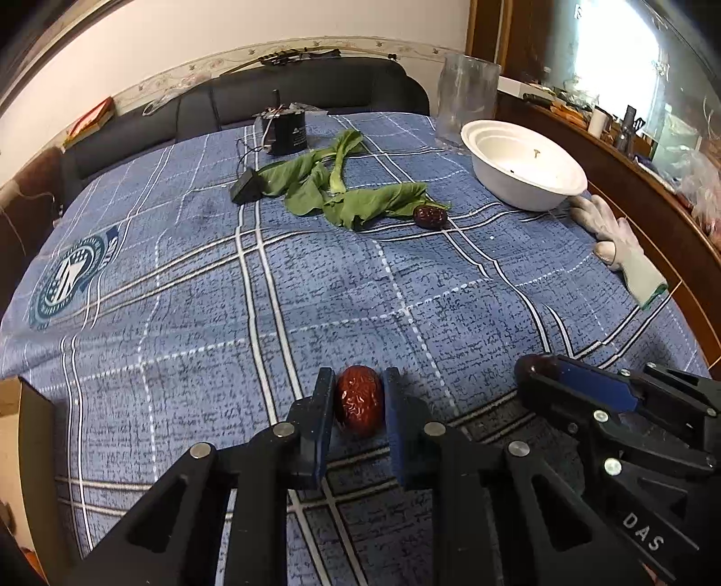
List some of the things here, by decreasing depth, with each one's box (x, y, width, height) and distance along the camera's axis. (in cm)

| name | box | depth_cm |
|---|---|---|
| black sofa | [62, 57, 367, 152] | 85.5 |
| green leafy vegetable | [329, 129, 34, 65] | 29.6 |
| black electronic device | [260, 89, 47, 67] | 27.7 |
| white bowl | [461, 120, 127, 91] | 26.7 |
| clear plastic pitcher | [436, 53, 65, 98] | 26.4 |
| green leafy vegetable | [259, 151, 60, 45] | 23.8 |
| green leafy vegetable | [284, 161, 46, 55] | 22.4 |
| black electronic device | [230, 167, 34, 39] | 22.1 |
| green leafy vegetable | [323, 183, 108, 46] | 20.2 |

